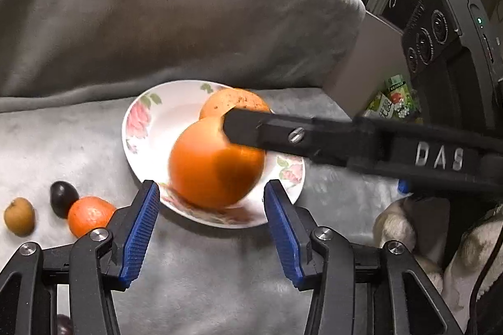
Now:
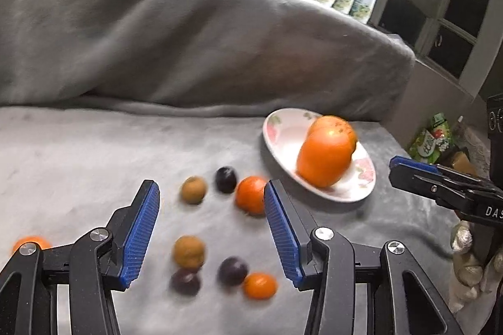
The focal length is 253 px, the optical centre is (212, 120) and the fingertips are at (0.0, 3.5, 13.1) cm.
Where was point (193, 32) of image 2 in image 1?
out of view
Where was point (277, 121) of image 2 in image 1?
[153, 101]
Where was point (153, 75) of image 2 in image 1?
out of view
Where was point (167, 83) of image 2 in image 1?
[15, 69]
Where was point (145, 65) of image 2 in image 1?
out of view
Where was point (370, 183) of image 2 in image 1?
[299, 183]
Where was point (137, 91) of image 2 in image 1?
out of view
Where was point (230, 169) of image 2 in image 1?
[64, 184]
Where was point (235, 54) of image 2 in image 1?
[82, 17]
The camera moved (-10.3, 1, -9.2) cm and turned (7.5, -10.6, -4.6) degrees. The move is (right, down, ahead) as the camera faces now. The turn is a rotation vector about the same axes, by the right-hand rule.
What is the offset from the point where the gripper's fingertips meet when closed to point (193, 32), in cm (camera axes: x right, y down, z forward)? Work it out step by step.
Match in image 1: out of view, so can't triangulate
Depth ≈ 29.8 cm
Right of the camera ≈ -2.3 cm
Down from the camera ≈ -10.8 cm
Offset = (right, down, depth) - fingertips = (-2.3, -10.8, 29.8) - (0.0, 3.5, 13.1) = (-2.3, -14.3, 16.7) cm
Is that point where the fingertips would close? no
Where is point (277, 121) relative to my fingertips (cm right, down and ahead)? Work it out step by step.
Match in image 1: (153, 101)
Lens distortion: small
With the camera's turn undone = (153, 101) rotated by (-7.5, 10.6, 4.6) degrees = (201, 132)
Disparity in x = 201 - 277 = -76 px
Pixels from centre = 201 - 212 = -11 px
Depth = (focal length * move right - pixels from centre * move ahead) / disparity = (253 * (-10.3) - (-11) * (-9.2)) / (-76) = (-2605.9 - 101.2) / (-76) = -2707.1 / (-76) = 35.6 cm
Right of the camera ≈ 9.4 cm
Down from the camera ≈ 0.2 cm
Offset = (right, down, depth) - fingertips = (9.4, 0.2, 35.6) - (0.0, 3.5, 13.1) = (9.4, -3.3, 22.5) cm
Is that point where the fingertips would close? no
